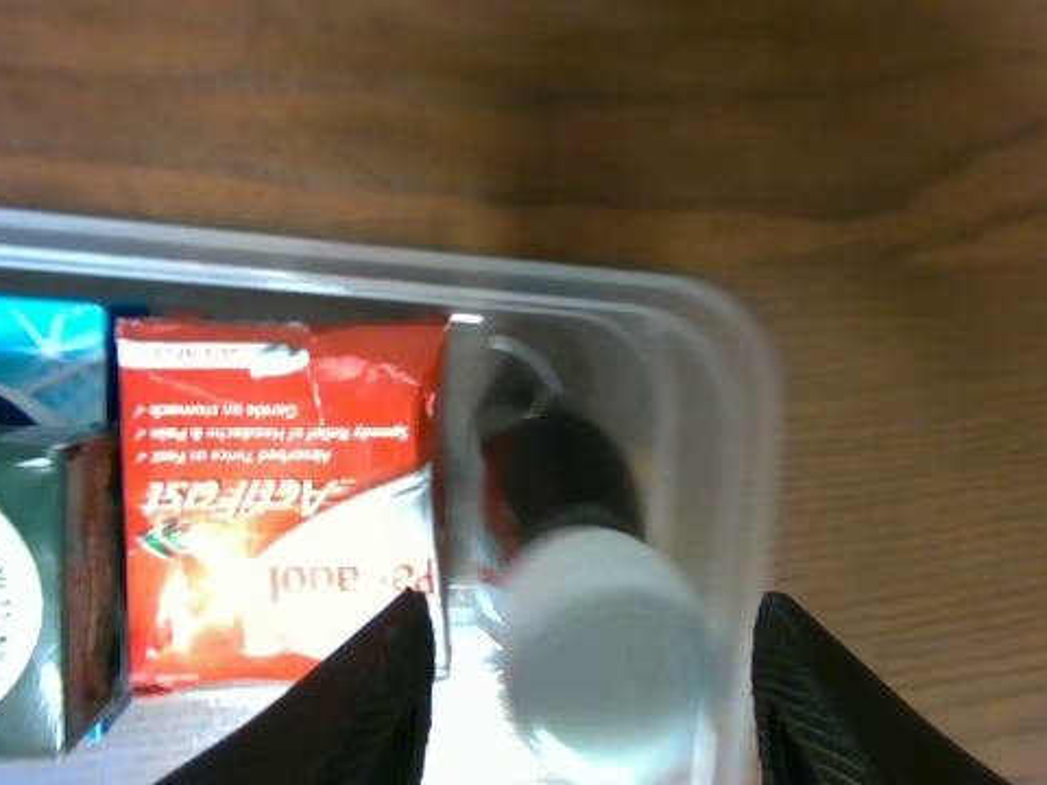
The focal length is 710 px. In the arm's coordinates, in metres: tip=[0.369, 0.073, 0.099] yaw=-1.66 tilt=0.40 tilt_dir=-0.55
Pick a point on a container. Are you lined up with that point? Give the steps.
Container: at (651, 347)
Where the gripper would land: (525, 483)
Error right in the image ≈ 0.037 m
Error up in the image ≈ 0.038 m
Image right, in the arm's axes = (cos(yaw), sin(yaw)) = (cos(-1.66), sin(-1.66)) = (-0.089, -0.996)
Image up, in the arm's axes = (-sin(yaw), cos(yaw)) = (0.996, -0.089)
Move = error right × image right + error up × image up = 0.037 × (-0.089, -0.996) + 0.038 × (0.996, -0.089) = (0.035, -0.040) m
Target = tip + move = (0.369, 0.073) + (0.035, -0.040) = (0.404, 0.033) m
Length of the move = √(0.035² + (-0.040)²) = 0.053 m
Lined up (within 0.02 m)? 0.053 ≥ 0.02, so no
